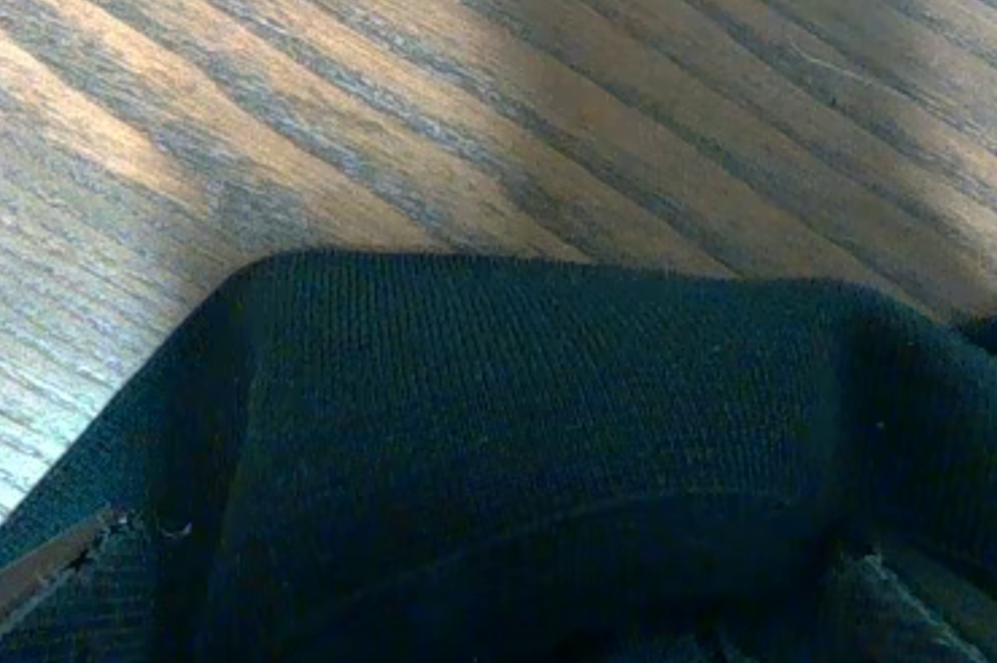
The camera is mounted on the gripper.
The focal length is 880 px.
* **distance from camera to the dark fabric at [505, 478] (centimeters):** 11
